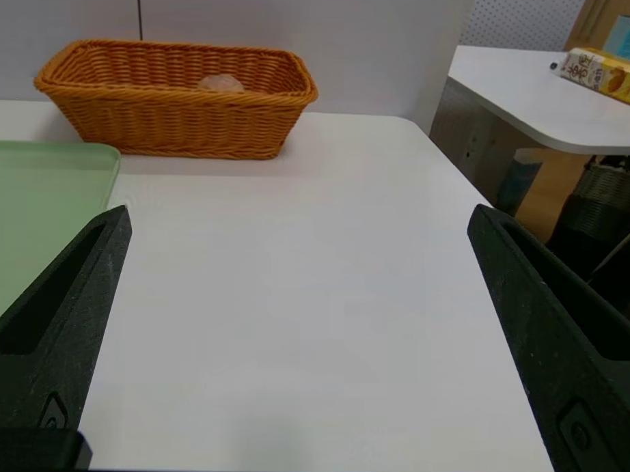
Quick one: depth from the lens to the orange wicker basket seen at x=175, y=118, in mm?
Looks like 470 mm.
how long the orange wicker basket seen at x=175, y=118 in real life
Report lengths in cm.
Around 26.0 cm, longest side.
